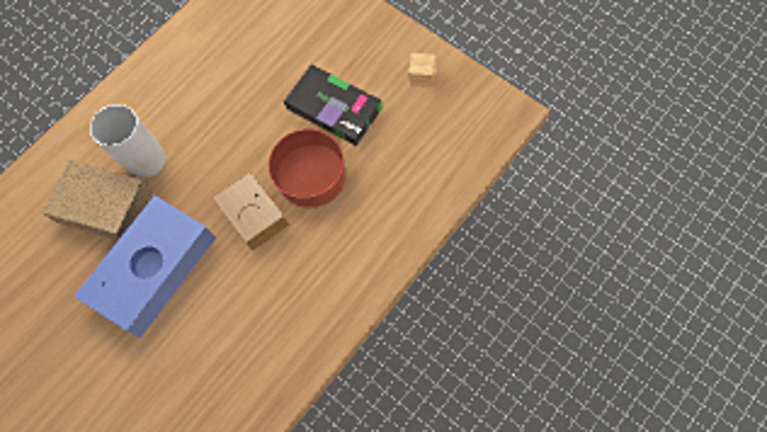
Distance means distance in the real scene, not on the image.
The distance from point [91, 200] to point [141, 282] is 14.5 centimeters.
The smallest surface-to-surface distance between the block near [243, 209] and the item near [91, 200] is 10.1 centimeters.
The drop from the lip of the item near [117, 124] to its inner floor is 10.4 centimeters.
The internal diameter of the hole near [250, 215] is 3.0 centimeters.
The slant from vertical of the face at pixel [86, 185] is 90 degrees.
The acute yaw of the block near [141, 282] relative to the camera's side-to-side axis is 57 degrees.
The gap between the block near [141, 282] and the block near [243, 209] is 2.8 centimeters.
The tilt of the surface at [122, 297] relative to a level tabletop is 0 degrees.
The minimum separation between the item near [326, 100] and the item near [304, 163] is 2.0 centimeters.
